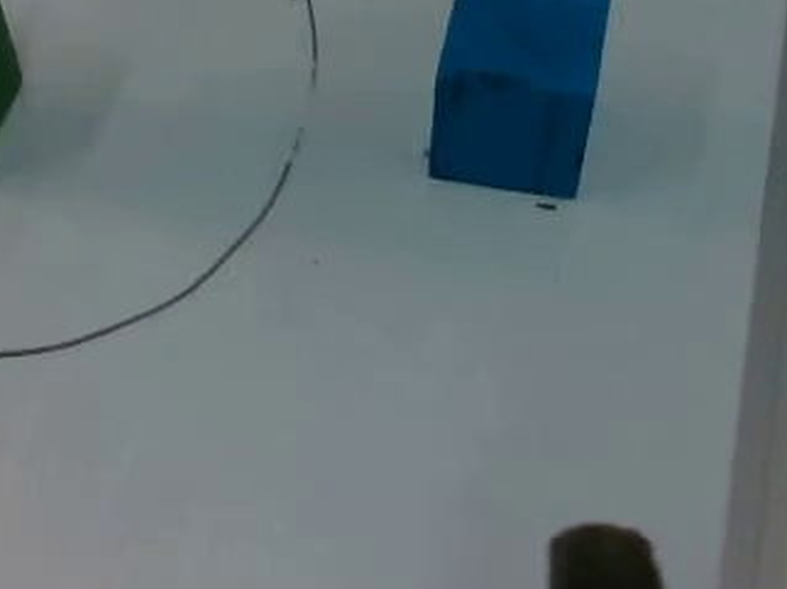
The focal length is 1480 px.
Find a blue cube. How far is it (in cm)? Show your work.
Location: (526, 37)
Edges: (438, 69), (595, 95)
Size in pixels = √((595 − 438)² + (95 − 69)²) = 159 px
Real size ≈ 4.7 cm
Distance = focal length × real size / size in pixels = 1480 × 4.7 / 159 = 43.7 cm
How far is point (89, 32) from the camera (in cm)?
52.3
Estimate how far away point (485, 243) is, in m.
0.467
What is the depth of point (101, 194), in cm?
47.6
